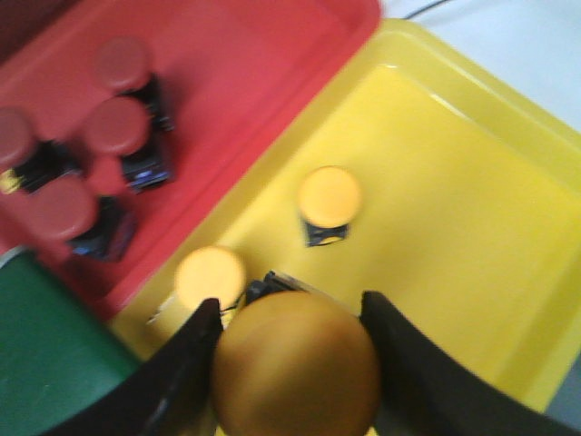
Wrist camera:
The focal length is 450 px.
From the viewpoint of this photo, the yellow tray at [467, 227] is 12.9 inches away.
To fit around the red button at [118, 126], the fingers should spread 1.6 inches.
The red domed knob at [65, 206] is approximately 1.5 inches in width.
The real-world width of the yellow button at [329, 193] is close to 1.5 inches.
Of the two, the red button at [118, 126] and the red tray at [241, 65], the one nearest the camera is the red button.
